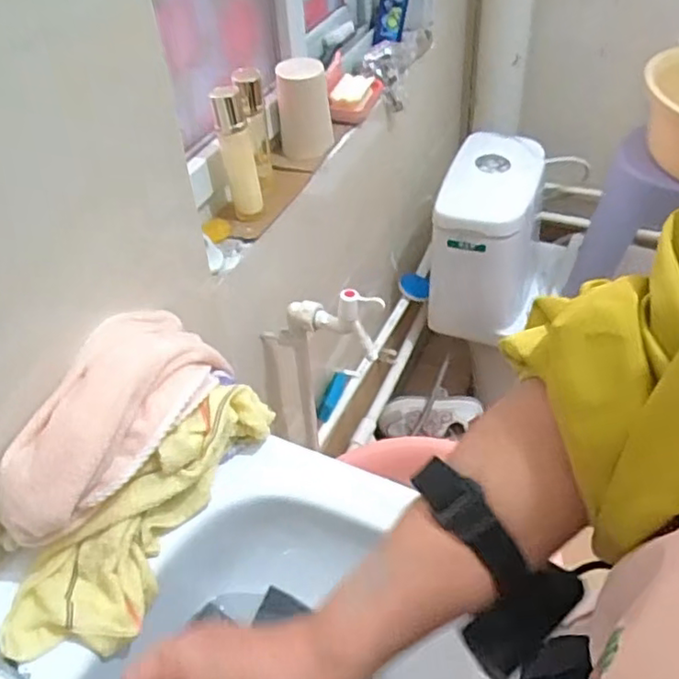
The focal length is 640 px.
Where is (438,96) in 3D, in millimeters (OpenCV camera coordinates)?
(233, -570, 1486)

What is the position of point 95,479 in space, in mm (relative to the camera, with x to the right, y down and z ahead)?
(-193, 110, 500)

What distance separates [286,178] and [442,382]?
839 mm

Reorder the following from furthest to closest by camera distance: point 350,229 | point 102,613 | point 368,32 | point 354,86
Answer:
point 350,229
point 368,32
point 354,86
point 102,613

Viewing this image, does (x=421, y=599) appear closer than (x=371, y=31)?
Yes

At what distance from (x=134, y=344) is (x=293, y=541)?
0.778ft

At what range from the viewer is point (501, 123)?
1675mm

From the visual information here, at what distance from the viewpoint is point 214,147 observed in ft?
2.710

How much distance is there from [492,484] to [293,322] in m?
0.569

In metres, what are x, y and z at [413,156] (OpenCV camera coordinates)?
(0.178, -0.439, 1.522)

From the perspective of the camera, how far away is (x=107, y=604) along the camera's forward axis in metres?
0.511

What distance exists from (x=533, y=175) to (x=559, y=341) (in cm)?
108.0

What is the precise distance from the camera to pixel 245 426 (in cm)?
59.1

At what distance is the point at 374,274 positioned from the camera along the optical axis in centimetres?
159.5

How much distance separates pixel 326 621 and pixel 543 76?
1.603m

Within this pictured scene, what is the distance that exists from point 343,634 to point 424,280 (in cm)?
120.5

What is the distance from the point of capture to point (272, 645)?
1.063 ft

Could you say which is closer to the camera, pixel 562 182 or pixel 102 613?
pixel 102 613

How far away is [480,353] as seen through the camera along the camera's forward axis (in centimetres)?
162.8

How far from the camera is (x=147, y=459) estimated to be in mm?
532

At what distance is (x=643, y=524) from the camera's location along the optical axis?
279mm

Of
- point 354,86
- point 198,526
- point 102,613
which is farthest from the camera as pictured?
point 354,86

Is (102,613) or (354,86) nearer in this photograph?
(102,613)
